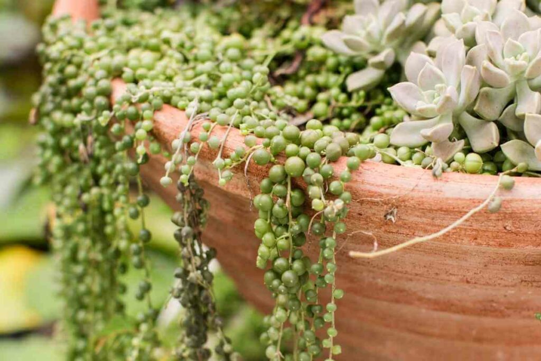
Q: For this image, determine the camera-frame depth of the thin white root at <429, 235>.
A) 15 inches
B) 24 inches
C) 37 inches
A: A
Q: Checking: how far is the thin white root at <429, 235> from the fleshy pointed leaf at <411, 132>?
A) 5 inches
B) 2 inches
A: B
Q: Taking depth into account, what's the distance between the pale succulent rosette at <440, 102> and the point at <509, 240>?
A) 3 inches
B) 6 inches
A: A
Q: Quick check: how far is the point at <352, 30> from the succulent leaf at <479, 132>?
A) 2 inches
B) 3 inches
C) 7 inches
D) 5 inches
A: D
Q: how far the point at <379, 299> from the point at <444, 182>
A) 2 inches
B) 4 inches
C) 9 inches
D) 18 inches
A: B
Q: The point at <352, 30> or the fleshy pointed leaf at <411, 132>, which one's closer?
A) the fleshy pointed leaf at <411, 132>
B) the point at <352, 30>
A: A
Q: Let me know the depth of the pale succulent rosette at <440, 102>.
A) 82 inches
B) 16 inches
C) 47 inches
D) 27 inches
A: B
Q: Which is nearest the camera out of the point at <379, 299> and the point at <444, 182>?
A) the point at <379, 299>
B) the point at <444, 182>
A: B
